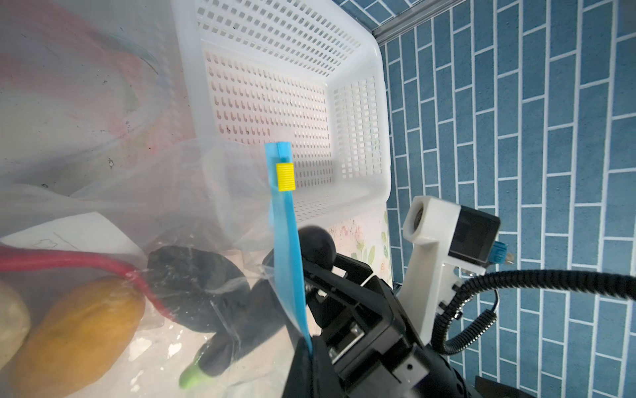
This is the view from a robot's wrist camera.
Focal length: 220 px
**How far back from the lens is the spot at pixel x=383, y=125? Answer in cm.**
~39.7 centimeters

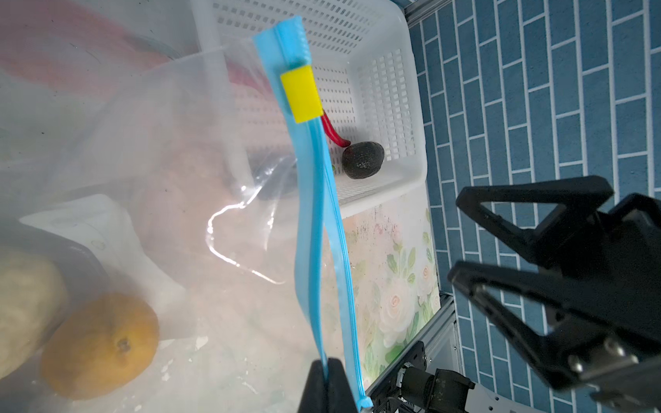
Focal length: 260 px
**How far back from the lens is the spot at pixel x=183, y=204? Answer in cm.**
~27.9 centimeters

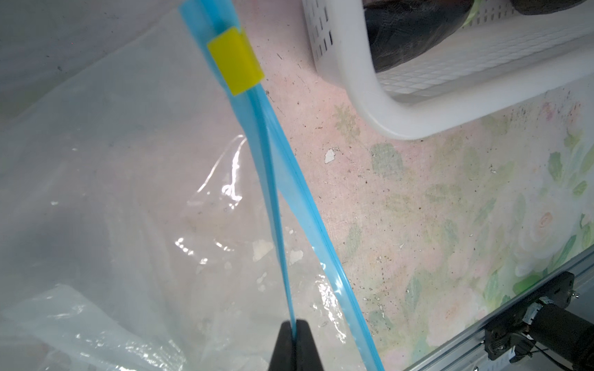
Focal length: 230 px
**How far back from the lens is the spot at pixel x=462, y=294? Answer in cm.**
~32.4 centimeters

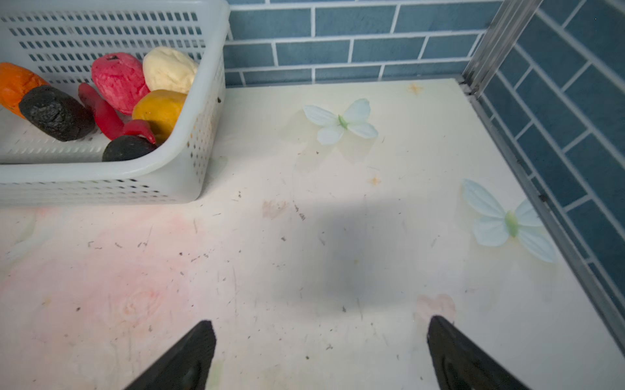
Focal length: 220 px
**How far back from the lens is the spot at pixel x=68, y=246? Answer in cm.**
~23.6 centimeters

